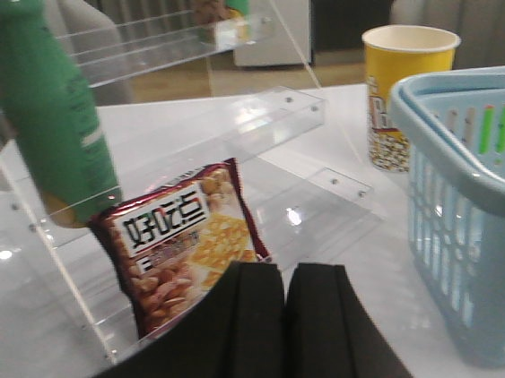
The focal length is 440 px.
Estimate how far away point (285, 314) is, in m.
0.094
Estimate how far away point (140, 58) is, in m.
0.434
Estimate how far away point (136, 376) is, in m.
0.067
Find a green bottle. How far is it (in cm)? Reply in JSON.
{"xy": [47, 98], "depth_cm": 32.1}
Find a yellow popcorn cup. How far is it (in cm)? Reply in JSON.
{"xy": [399, 51], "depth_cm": 53.2}
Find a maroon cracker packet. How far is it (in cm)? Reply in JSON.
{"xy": [172, 239], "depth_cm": 37.9}
